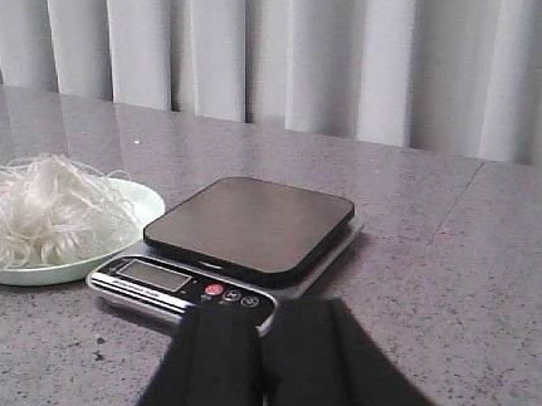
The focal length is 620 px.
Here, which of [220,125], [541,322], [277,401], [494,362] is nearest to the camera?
[277,401]

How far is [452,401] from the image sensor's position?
0.374 m

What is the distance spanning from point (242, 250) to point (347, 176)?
260mm

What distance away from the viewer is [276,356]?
95 mm

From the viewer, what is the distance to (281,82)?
854 millimetres

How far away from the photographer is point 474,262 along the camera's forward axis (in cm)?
52.0

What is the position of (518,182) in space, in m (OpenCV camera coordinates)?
(0.264, -0.022, 0.675)

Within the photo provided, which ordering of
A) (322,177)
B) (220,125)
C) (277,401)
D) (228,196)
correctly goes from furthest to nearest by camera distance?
(220,125) > (322,177) > (228,196) > (277,401)

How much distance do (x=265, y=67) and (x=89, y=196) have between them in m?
0.431

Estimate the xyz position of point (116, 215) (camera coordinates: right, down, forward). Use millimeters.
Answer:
(-126, 10, 503)

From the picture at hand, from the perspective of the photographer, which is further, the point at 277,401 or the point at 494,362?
the point at 494,362

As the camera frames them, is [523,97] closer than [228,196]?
No

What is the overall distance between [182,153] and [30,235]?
310 millimetres

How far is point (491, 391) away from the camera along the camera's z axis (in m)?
0.382

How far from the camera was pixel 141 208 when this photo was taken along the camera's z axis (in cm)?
59.3

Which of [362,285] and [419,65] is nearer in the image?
[362,285]

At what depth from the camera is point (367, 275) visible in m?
0.498

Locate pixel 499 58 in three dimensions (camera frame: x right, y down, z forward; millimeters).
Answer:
(255, -161, 698)

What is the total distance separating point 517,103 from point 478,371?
1.347 ft

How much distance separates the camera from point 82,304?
0.460 meters

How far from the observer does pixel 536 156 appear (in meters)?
0.735

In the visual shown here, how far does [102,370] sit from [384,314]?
7.77 inches

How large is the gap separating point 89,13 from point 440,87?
561 mm
